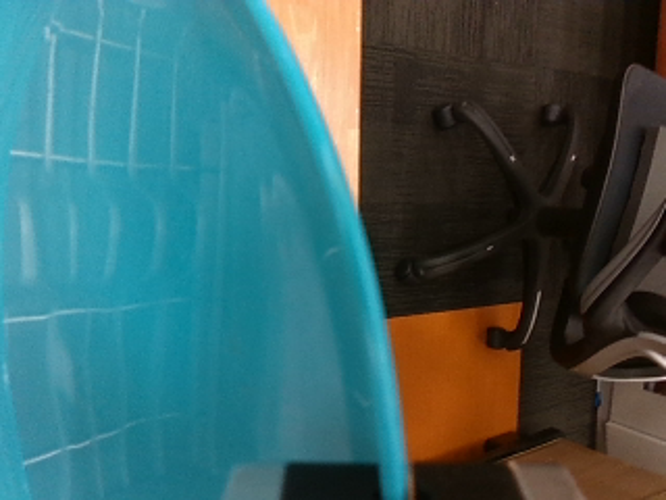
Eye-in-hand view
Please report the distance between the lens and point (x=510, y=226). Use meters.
1.437 m
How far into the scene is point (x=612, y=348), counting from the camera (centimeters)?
108.8 cm
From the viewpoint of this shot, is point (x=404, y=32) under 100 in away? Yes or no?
Yes
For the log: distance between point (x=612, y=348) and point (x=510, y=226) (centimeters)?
42.1 cm
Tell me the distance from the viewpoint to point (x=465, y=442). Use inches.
63.0 in
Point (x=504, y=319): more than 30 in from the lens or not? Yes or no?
Yes
